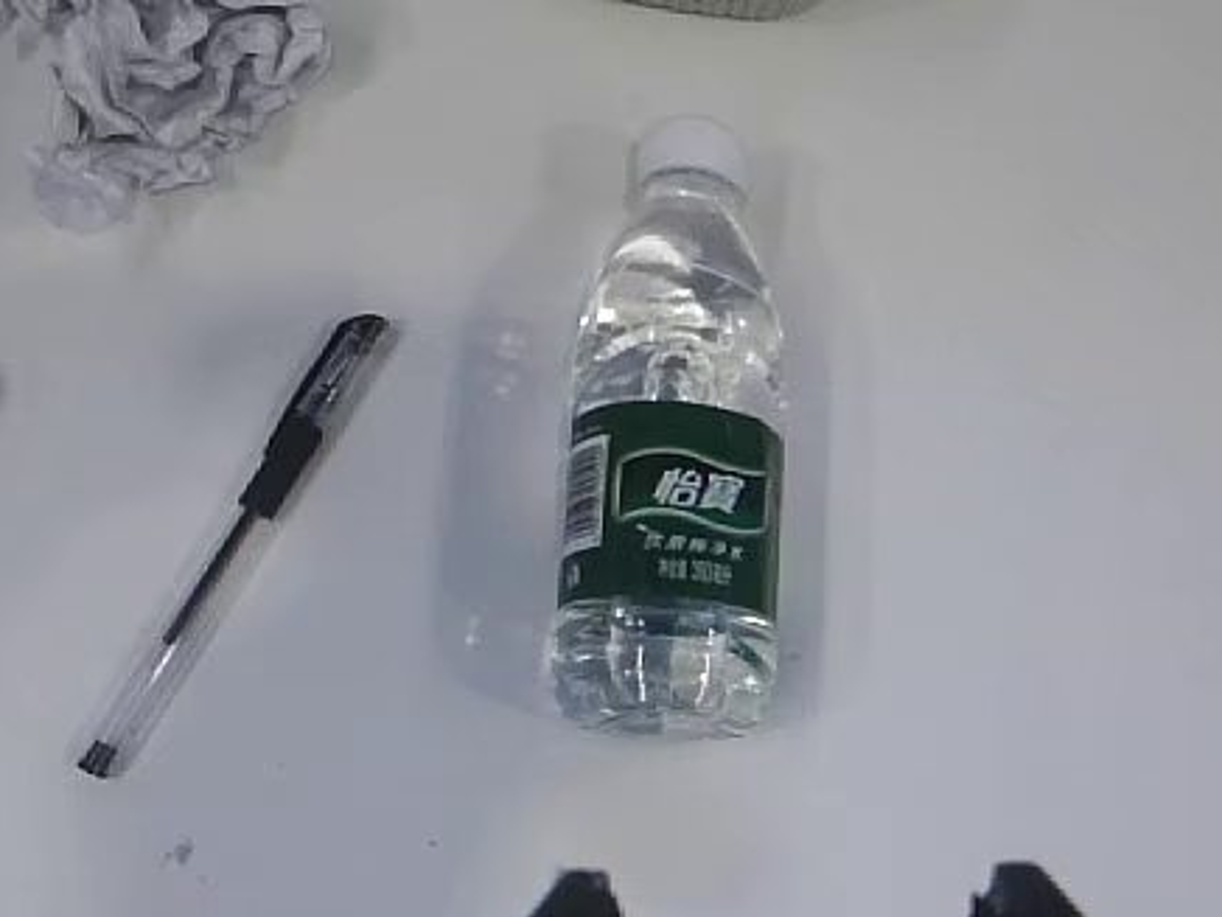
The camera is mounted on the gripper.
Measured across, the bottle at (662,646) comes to 5.5 cm.
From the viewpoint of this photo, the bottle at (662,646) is 35.2 cm away.
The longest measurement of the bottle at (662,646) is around 17.8 cm.
